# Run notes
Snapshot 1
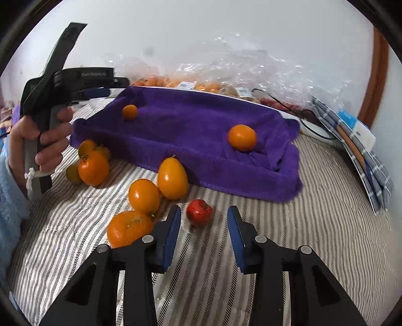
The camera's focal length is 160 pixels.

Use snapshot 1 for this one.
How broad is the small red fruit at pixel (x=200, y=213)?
25 mm
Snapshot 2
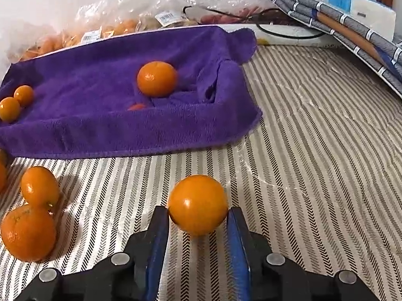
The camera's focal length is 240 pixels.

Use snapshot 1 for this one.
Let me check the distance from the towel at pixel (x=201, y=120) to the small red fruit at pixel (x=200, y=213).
192 mm
